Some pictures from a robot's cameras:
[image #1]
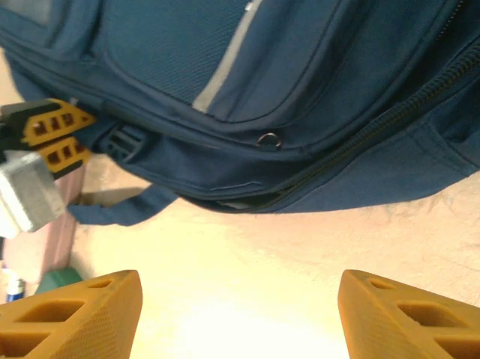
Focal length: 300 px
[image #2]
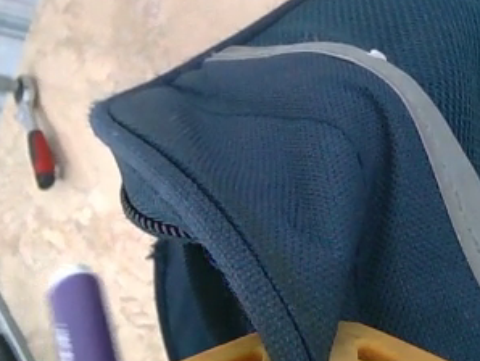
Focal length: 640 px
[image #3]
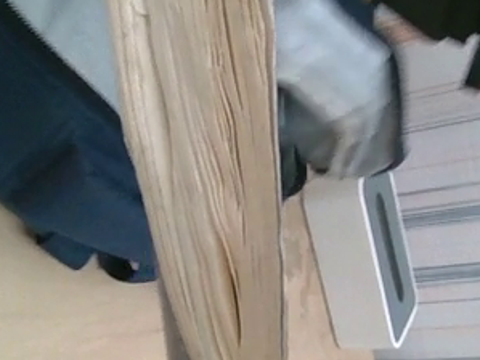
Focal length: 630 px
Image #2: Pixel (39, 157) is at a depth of 62.4 cm.
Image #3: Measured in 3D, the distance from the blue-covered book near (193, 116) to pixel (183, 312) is 2.3 cm.
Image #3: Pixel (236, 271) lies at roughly 7.4 cm from the camera.
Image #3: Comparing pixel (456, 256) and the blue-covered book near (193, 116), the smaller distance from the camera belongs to the blue-covered book near (193, 116).
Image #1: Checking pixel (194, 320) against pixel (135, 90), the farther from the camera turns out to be pixel (194, 320).
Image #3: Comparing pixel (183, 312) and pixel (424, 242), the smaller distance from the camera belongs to pixel (183, 312).
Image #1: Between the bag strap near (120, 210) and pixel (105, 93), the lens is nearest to pixel (105, 93).
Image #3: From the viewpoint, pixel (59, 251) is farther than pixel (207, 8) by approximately 23.1 cm.
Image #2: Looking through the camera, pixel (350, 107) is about 13.4 cm away.
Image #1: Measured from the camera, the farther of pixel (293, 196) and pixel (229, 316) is pixel (229, 316).
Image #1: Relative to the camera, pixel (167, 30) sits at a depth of 17.8 cm.
